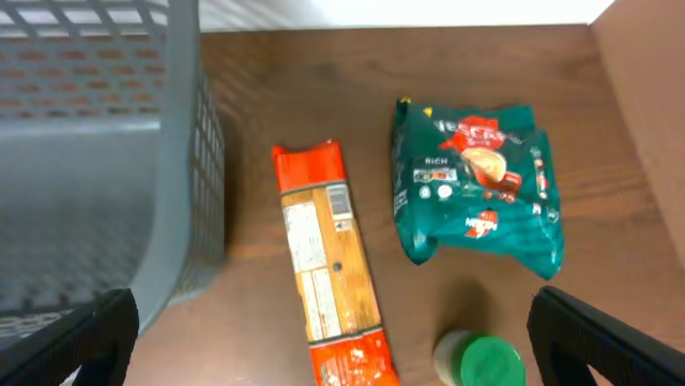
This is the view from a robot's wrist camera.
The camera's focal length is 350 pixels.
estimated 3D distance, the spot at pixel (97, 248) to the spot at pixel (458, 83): 53 centimeters
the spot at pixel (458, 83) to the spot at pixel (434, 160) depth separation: 13 centimeters
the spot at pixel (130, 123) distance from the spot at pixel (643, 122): 71 centimeters
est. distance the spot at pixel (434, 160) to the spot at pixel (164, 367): 39 centimeters
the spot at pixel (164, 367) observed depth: 39 centimeters
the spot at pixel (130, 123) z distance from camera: 44 centimeters
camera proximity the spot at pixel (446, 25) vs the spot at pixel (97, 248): the spot at pixel (97, 248)
